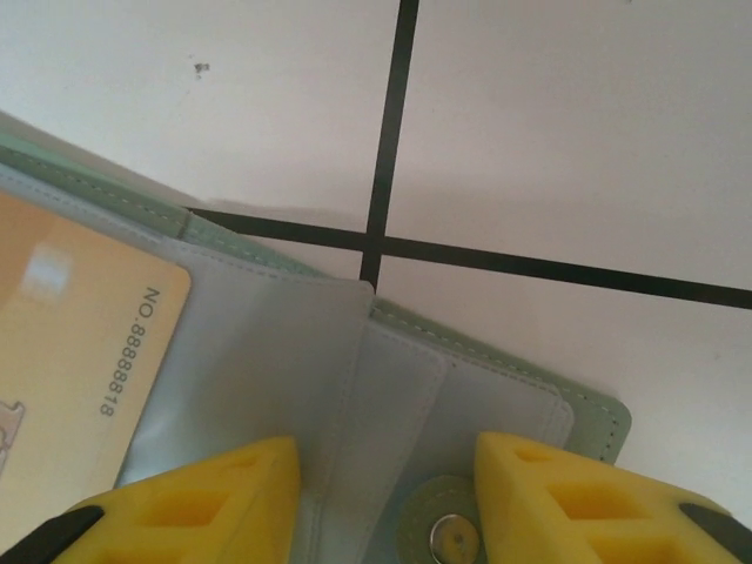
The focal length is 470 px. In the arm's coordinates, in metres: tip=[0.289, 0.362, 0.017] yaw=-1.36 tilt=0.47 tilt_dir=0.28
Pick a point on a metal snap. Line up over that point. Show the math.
Metal snap: pixel (451, 538)
Where the gripper would land: (386, 456)
Gap right in the picture: about 0.013 m
Gap up in the picture: about -0.016 m
Picture right, in the arm's axes = (cos(yaw), sin(yaw)) = (cos(-1.36), sin(-1.36)) = (0.209, -0.978)
Picture up, in the arm's axes = (-sin(yaw), cos(yaw)) = (0.978, 0.209)
Move = gap right * picture right + gap up * picture up = 0.013 * (0.209, -0.978) + (-0.016) * (0.978, 0.209) = (-0.013, -0.016) m
Target = tip + move = (0.289, 0.362) + (-0.013, -0.016) = (0.276, 0.346) m
Length of the move = sqrt((-0.013)^2 + (-0.016)^2) = 0.021 m
Lined up before the move (within 0.02 m)? 0.021 >= 0.02, so no
